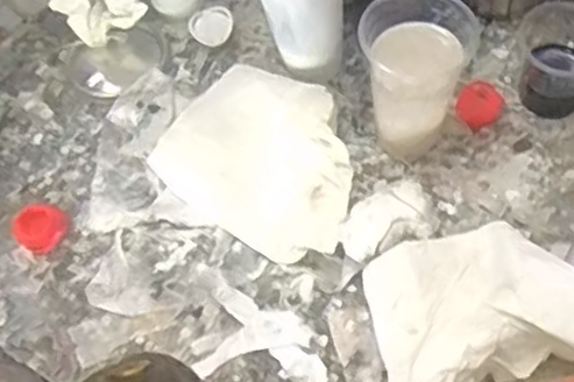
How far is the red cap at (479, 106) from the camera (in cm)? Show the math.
Edge pixels: (478, 80), (478, 131)
Real span ~ 4.5 cm
Apparent span = 131 - 80 = 51 px
Focal length ~ 780 px
Depth = focal length * real span / apparent span = 780 * 4.5 / 51 = 68.8 cm
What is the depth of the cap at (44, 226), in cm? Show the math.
Edge pixels: (11, 229), (69, 229)
Real span ~ 4.9 cm
Apparent span = 69 - 11 = 58 px
Depth = focal length * real span / apparent span = 780 * 4.9 / 58 = 65.9 cm
